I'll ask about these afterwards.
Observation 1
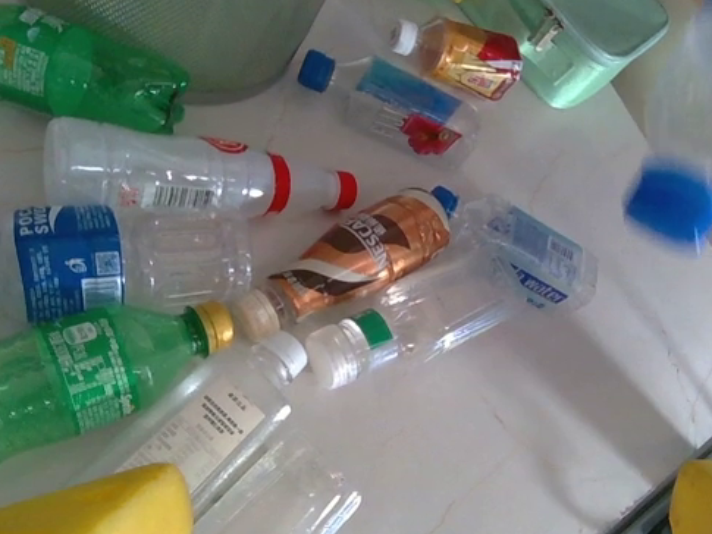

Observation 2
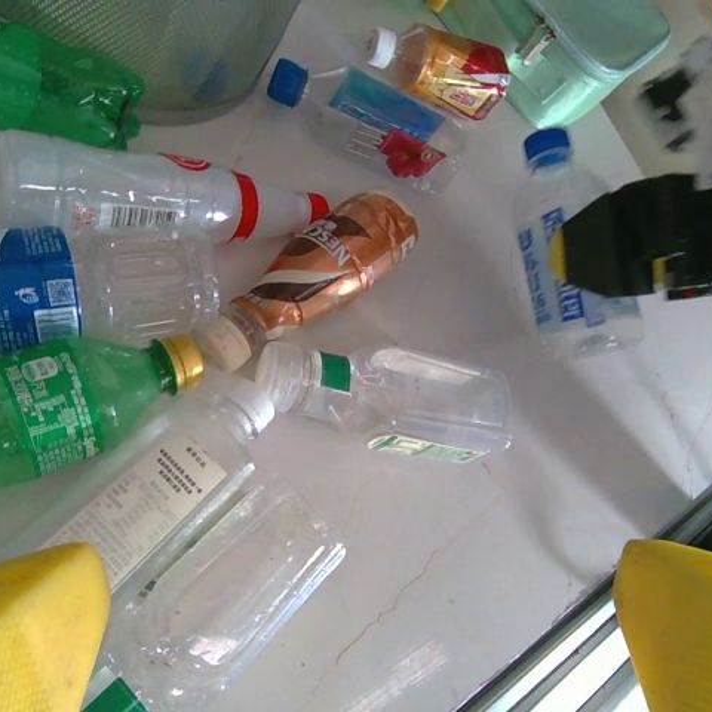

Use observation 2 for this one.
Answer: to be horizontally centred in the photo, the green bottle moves right.
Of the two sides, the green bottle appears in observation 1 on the left.
